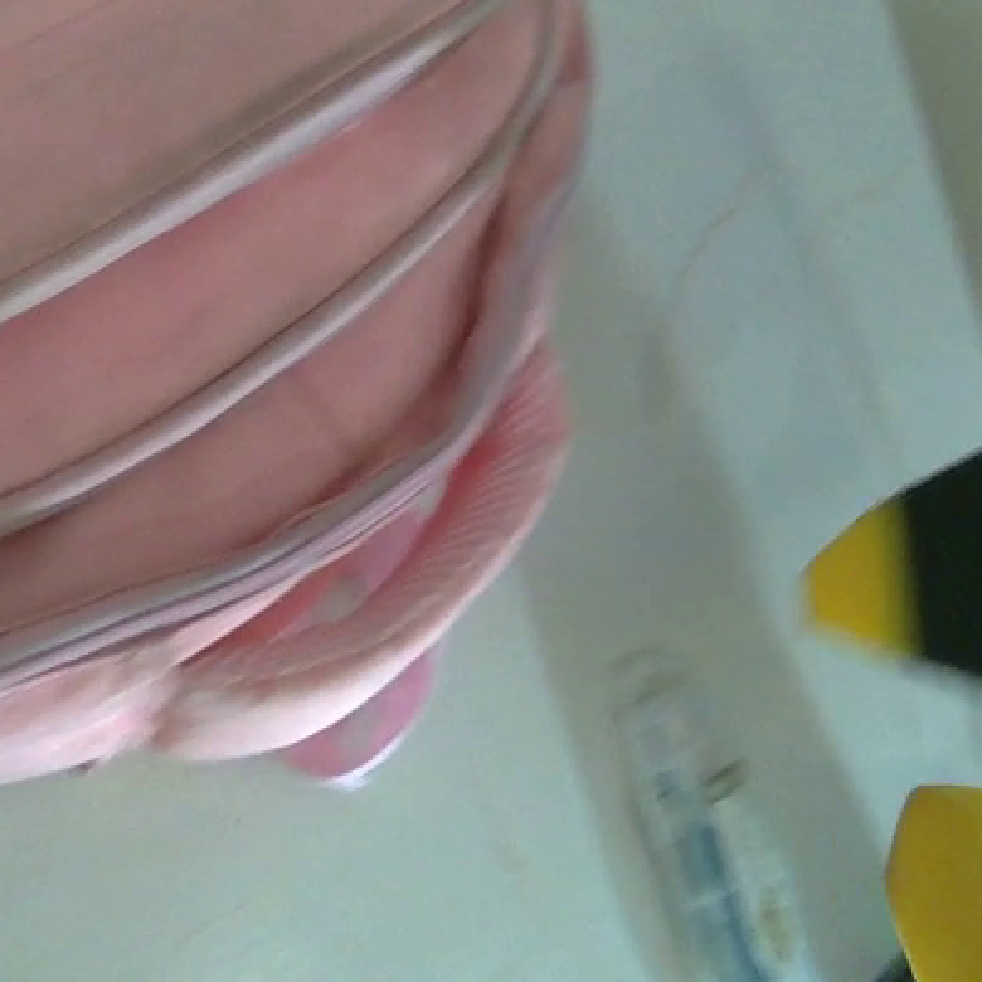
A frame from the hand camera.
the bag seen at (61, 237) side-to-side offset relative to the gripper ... 5 cm to the left
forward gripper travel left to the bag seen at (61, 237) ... 10 cm
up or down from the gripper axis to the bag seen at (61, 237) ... up
